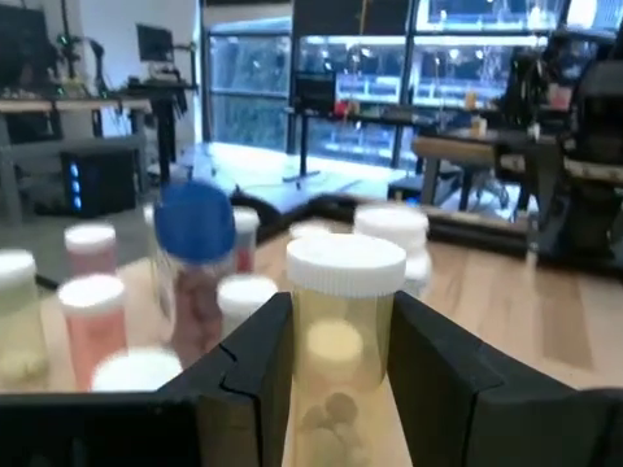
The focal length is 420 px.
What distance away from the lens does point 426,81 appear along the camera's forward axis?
3.722 meters

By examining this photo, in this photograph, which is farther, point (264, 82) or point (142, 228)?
point (264, 82)

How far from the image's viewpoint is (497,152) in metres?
0.433

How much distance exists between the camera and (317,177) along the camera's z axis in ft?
12.499

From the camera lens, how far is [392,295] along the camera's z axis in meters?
0.093

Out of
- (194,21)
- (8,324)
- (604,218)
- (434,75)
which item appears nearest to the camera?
(8,324)

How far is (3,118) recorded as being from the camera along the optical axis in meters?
2.533

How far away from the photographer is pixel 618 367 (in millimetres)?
332

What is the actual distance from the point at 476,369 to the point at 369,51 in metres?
4.116

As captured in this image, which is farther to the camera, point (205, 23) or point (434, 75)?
point (205, 23)

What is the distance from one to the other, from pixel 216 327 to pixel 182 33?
185.00 inches

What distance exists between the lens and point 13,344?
20.0 cm

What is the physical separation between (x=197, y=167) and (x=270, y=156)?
78.1 cm

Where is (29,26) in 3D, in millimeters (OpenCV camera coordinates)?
(-2364, -1733, 3411)

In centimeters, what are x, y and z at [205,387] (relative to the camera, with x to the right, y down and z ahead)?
(-1.5, 2.2, 6.0)

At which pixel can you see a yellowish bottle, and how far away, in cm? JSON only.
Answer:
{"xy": [340, 340], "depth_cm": 9.2}

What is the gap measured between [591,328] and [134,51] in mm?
4319

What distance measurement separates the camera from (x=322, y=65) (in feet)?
13.067
